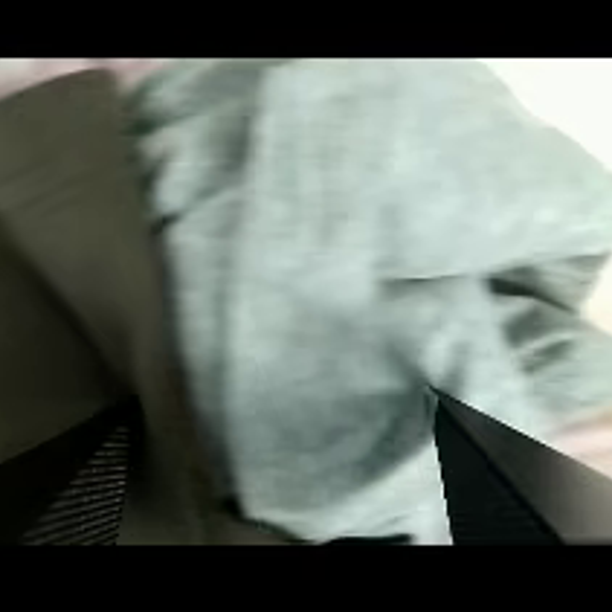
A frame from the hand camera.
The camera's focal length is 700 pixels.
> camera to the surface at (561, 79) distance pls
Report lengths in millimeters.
196 millimeters
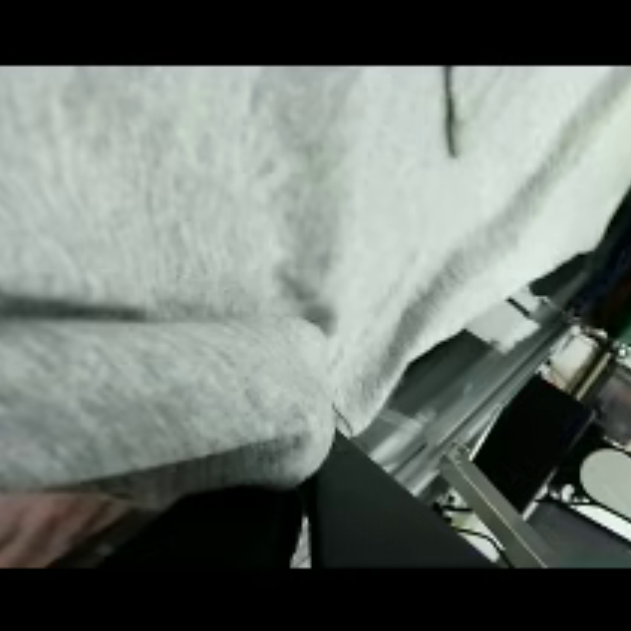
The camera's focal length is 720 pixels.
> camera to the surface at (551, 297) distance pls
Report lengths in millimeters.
686 millimeters
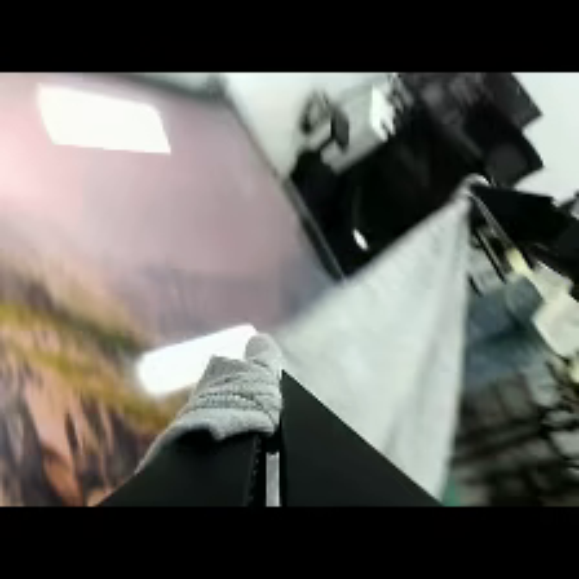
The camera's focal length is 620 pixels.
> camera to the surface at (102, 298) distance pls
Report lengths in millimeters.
802 millimeters
